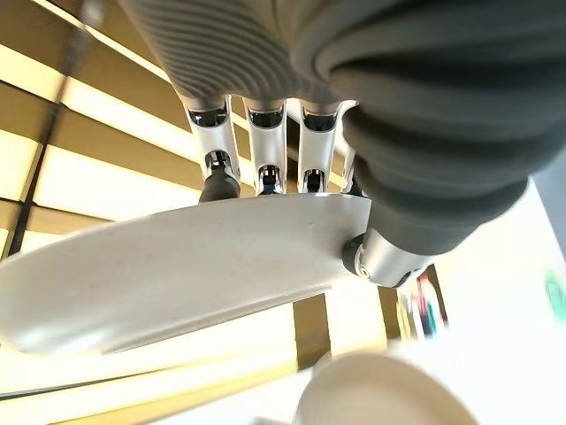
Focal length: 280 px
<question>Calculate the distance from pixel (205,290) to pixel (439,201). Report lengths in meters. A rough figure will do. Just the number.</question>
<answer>0.08</answer>
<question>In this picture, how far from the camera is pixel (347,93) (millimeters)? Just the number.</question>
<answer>61</answer>
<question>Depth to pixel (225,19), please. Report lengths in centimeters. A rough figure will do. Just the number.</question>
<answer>6</answer>
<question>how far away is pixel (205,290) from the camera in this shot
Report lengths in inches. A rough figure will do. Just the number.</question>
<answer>4</answer>
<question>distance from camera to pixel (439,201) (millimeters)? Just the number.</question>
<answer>66</answer>
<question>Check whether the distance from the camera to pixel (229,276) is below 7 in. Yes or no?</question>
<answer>Yes.</answer>
